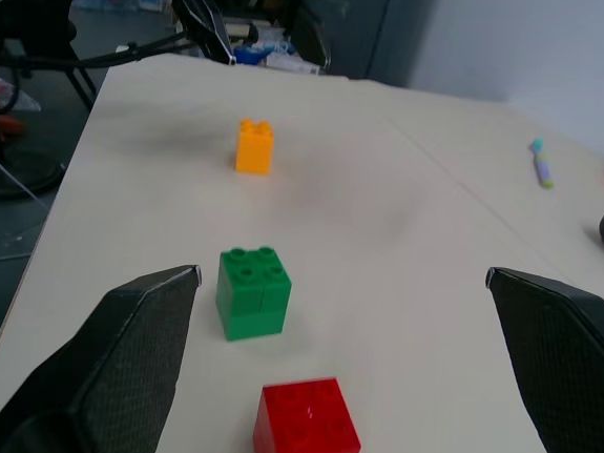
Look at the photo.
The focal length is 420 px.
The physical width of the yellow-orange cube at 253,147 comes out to 0.032 m.
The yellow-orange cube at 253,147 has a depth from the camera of 0.367 m.
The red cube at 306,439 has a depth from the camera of 0.149 m.
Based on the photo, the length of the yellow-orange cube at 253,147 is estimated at 0.046 m.
